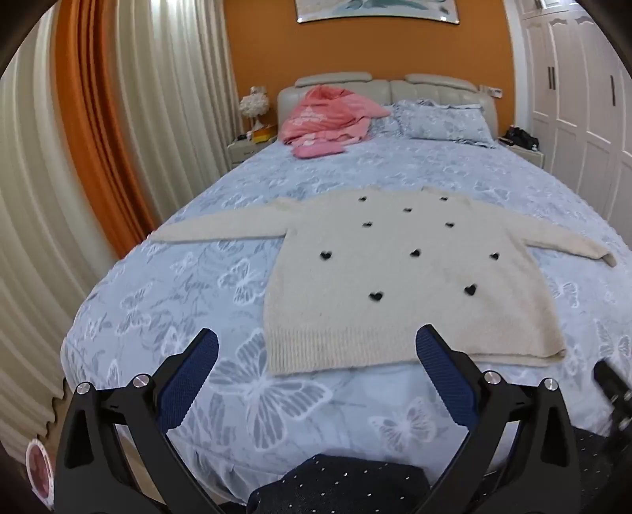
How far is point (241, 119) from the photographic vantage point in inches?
79.44

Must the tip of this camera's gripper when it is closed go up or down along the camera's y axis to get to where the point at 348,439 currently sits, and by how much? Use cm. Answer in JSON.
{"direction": "down", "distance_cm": 15.0}

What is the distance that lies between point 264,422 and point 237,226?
447 millimetres

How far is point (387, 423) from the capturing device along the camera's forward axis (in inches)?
7.92

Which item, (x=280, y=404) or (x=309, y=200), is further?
(x=309, y=200)

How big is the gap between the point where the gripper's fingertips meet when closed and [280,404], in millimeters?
170

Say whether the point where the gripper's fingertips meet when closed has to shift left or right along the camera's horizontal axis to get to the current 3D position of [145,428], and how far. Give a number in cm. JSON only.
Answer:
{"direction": "left", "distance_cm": 4.8}

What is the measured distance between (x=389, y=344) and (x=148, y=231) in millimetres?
1363

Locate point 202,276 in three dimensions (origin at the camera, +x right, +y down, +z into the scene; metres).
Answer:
(-0.217, 0.038, 0.432)

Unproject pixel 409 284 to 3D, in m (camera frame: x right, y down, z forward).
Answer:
(0.145, 0.043, 0.354)

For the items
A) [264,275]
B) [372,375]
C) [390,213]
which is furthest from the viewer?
[390,213]

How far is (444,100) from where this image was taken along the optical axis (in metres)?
1.36

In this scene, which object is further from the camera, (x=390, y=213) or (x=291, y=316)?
(x=390, y=213)

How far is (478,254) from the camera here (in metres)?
0.38

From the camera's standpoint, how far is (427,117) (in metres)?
1.23

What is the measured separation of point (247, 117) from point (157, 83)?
1.11m

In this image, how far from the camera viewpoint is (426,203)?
57.0cm

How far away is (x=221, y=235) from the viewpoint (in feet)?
1.76

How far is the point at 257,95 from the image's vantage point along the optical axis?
1.79 m

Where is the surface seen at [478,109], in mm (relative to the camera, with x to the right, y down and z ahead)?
(1178, -1059, 1212)

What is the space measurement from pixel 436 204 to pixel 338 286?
1.234 feet

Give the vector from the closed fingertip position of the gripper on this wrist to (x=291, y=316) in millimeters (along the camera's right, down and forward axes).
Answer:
(-34, 49, 206)

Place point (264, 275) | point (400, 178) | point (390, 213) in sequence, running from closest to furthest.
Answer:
point (264, 275), point (390, 213), point (400, 178)

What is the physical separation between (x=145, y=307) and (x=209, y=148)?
165.0 cm

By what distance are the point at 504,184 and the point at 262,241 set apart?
0.85 meters

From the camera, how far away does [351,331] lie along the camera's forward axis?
0.30 metres

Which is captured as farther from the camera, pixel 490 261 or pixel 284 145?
pixel 284 145
